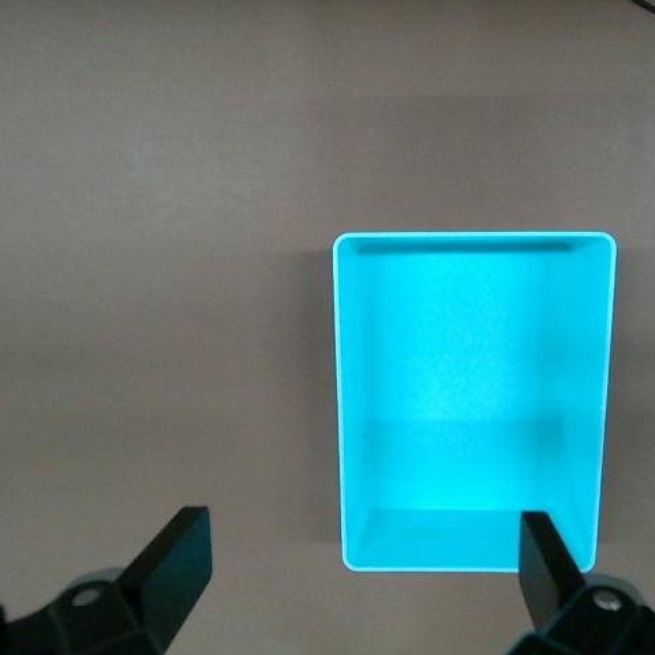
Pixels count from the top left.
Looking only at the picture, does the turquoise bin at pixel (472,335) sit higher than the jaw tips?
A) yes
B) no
A)

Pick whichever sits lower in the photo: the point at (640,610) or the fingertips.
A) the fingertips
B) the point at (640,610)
B)

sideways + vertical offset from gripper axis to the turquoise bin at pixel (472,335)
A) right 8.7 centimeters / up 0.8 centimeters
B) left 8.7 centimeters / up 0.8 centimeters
A)

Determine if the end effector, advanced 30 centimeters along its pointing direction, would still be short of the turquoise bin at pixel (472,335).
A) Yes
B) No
A)

